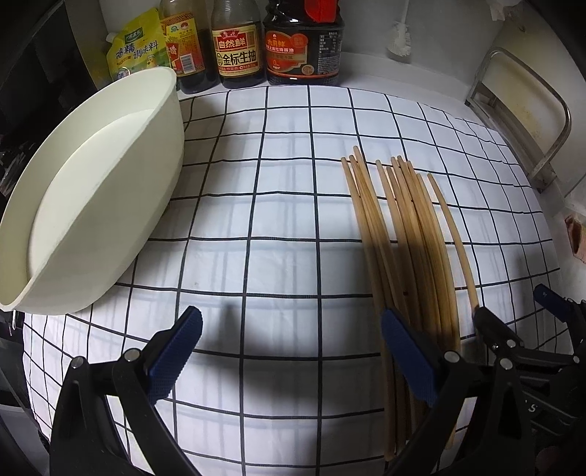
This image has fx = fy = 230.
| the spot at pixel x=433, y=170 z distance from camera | 18.4 cm |
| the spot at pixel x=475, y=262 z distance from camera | 14.5 cm |
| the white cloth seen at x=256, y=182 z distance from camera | 17.4 cm |
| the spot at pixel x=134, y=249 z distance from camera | 13.0 cm |
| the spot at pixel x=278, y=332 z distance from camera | 12.8 cm |
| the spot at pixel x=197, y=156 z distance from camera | 19.0 cm |
